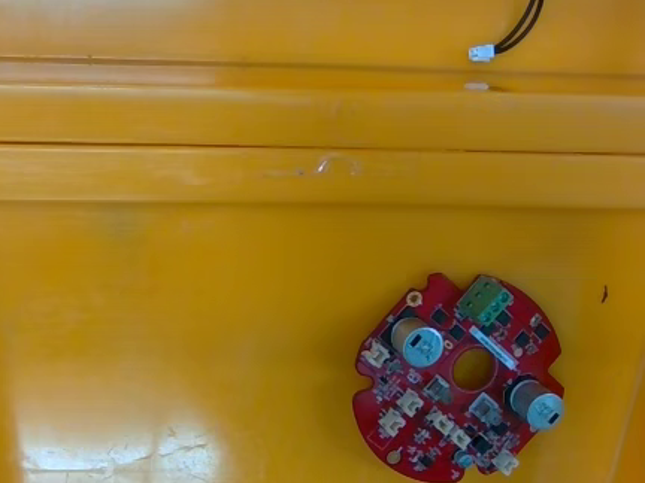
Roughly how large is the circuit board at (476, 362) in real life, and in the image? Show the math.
Physical size ≈ 9.1 cm
Endpoints: (384, 462), (533, 302)
Size in pixels = √((533 − 384)² + (462 − 302)²) = 219 px
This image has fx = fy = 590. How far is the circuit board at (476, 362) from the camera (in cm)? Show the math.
Distance = focal length × physical size / size in pixels = 590 × 9.1 / 219 = 24.5 cm
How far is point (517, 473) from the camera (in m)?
0.272
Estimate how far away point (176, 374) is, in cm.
24.7
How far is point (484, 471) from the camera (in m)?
0.253
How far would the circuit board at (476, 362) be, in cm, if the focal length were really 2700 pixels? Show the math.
Distance = focal length × physical size / size in pixels = 2700 × 9.1 / 219 = 112.2 cm
